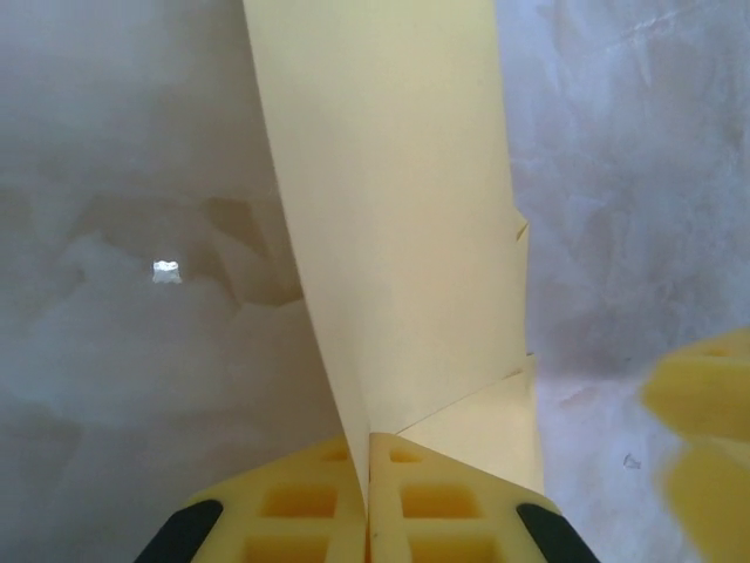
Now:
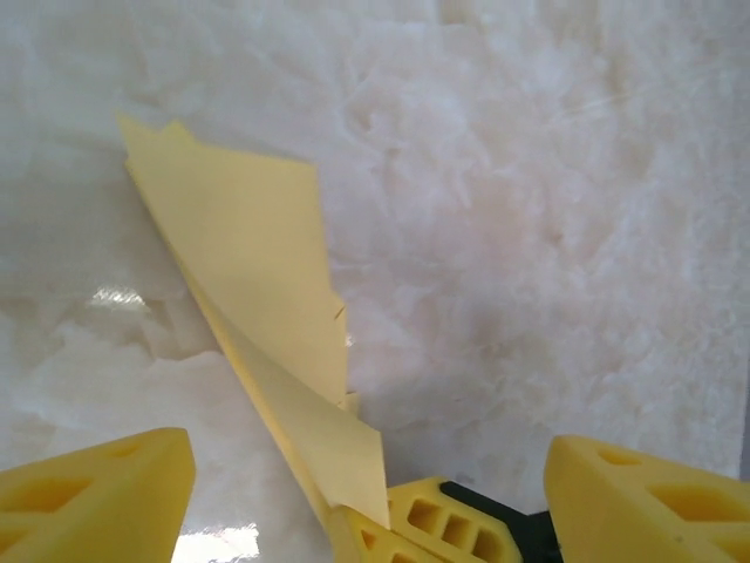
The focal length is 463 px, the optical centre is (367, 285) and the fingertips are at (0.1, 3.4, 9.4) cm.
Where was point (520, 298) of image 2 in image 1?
[697, 220]
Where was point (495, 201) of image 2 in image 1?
[677, 78]
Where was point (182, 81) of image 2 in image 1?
out of view
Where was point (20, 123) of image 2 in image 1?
out of view
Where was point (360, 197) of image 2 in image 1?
[526, 53]
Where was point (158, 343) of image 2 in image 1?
[244, 277]
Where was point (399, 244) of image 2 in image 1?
[570, 132]
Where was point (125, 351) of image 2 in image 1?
[192, 291]
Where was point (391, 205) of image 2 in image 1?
[563, 72]
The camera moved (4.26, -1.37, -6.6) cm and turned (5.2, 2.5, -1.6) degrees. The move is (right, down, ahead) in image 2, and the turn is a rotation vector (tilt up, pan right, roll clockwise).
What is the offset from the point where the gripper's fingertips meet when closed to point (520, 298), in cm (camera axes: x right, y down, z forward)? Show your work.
In image 1: (697, 220)
Lens distortion: small
Corrected for the turn = (697, 220) rotated by (-5.2, -2.5, 1.6) degrees = (666, 272)
Disparity in x = 666 - 520 = 146 px
Pixels from centre = 666 - 367 = 299 px
Depth = (focal length * move right - pixels from centre * move ahead) / disparity = (463 * 4.26 - 299 * (-6.6)) / 146 = (1972.38 - (-1973.4)) / 146 = 3945.78 / 146 = 27.0 cm
Right of the camera = (x - centre x) * depth / focal length = (520 - 367) * 27.0 / 463 = 8.9 cm
Down from the camera = (y - centre y) * depth / focal length = (298 - 285) * 27.0 / 463 = 0.8 cm
From the fingertips = (right, down, depth) - fingertips = (8.9, 0.8, 27.0) - (0.1, 3.4, 9.4) = (8.8, -2.6, 17.6) cm
If I closed now, would that point be between the fingertips? no
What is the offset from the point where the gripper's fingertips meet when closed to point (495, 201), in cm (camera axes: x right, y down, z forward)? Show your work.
In image 1: (677, 78)
Lens distortion: small
Corrected for the turn = (677, 78) rotated by (-5.2, -2.5, 1.6) degrees = (643, 139)
Disparity in x = 643 - 495 = 148 px
Pixels from centre = 643 - 367 = 276 px
Depth = (focal length * move right - pixels from centre * move ahead) / disparity = (463 * 4.26 - 276 * (-6.6)) / 148 = (1972.38 - (-1821.6)) / 148 = 3793.98 / 148 = 25.6 cm
Right of the camera = (x - centre x) * depth / focal length = (495 - 367) * 25.6 / 463 = 7.1 cm
Down from the camera = (y - centre y) * depth / focal length = (201 - 285) * 25.6 / 463 = -4.6 cm
From the fingertips = (right, down, depth) - fingertips = (7.1, -4.6, 25.6) - (0.1, 3.4, 9.4) = (7.0, -8.0, 16.2) cm
If I closed now, would that point be between the fingertips? no
